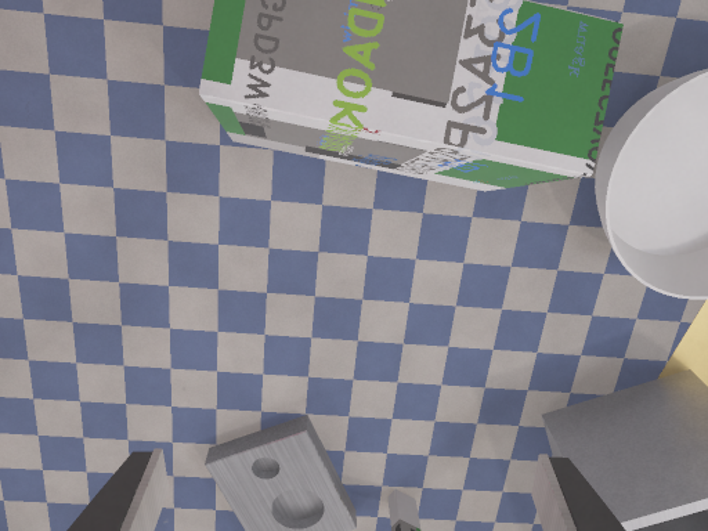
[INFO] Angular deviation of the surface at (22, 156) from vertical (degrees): 90
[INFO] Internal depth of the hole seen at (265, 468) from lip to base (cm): 0.5
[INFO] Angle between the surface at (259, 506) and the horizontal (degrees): 0
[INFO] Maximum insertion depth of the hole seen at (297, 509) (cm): 0.7
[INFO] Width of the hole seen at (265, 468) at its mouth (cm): 1.4
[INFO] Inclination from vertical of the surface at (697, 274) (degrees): 15
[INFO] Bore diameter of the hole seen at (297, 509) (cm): 2.8
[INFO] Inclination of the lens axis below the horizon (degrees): 67
